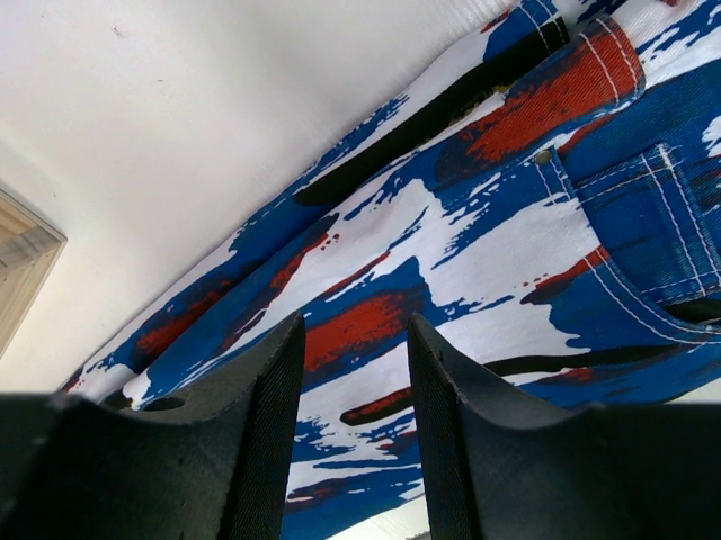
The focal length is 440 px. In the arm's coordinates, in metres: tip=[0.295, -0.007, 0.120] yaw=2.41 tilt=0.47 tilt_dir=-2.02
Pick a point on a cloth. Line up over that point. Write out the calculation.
Cloth: at (542, 230)
Going straight down, the gripper lands at: (378, 241)
Error right in the picture ~ 0.076 m
Error up in the picture ~ 0.011 m
Picture right, in the arm's axes = (cos(yaw), sin(yaw)) = (cos(2.41), sin(2.41)) = (-0.744, 0.668)
Picture up, in the arm's axes = (-sin(yaw), cos(yaw)) = (-0.668, -0.744)
Move = error right * picture right + error up * picture up = 0.076 * (-0.744, 0.668) + 0.011 * (-0.668, -0.744) = (-0.064, 0.043) m
Target = tip + move = (0.295, -0.007) + (-0.064, 0.043) = (0.231, 0.036) m
Length of the move = sqrt((-0.064)**2 + 0.043**2) = 0.077 m
Lined up before the move (within 0.02 m)? 0.077 >= 0.02, so no
